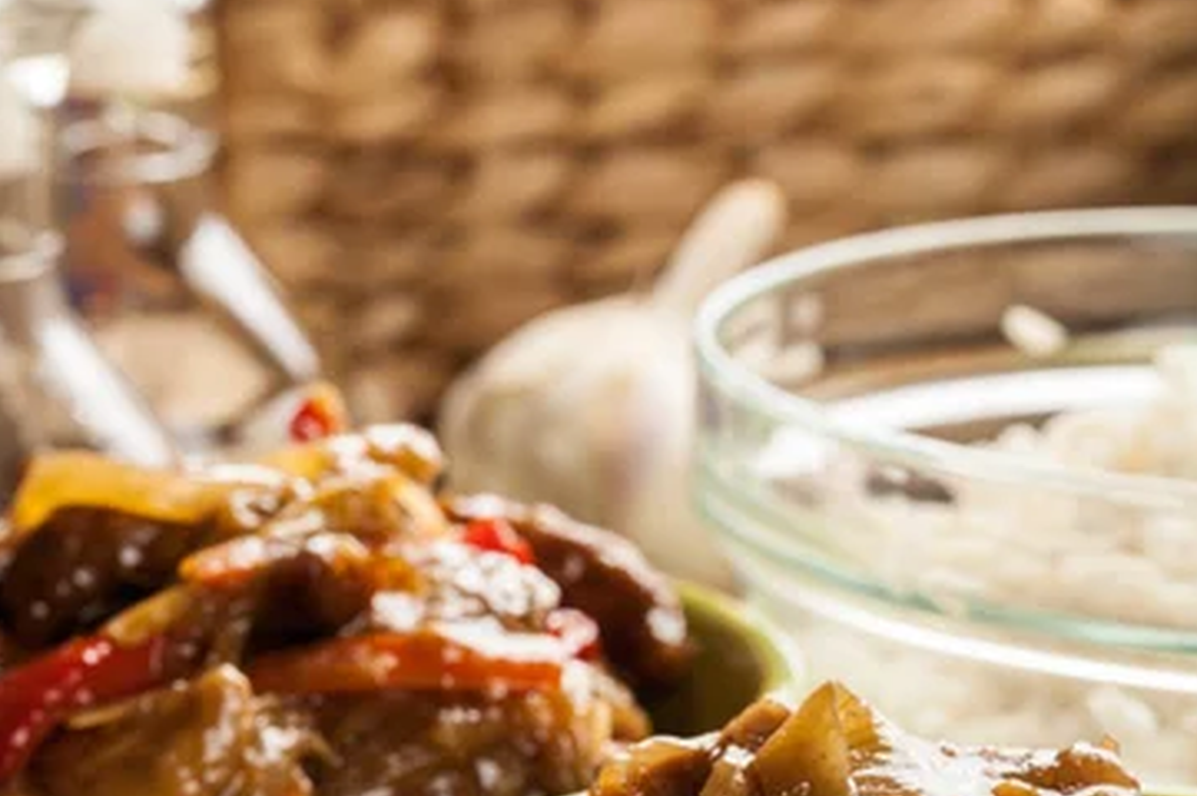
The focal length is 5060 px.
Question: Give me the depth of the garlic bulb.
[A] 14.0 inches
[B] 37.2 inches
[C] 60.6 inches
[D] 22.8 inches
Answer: [B] 37.2 inches

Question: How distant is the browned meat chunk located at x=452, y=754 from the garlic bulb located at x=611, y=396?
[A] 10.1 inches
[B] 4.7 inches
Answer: [A] 10.1 inches

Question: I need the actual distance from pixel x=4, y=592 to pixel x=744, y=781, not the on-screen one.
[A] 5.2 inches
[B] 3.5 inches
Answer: [A] 5.2 inches

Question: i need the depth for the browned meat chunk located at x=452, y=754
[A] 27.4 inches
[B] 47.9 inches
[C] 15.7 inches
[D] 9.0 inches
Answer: [A] 27.4 inches

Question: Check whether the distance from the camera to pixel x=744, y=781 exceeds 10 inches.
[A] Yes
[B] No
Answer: [A] Yes

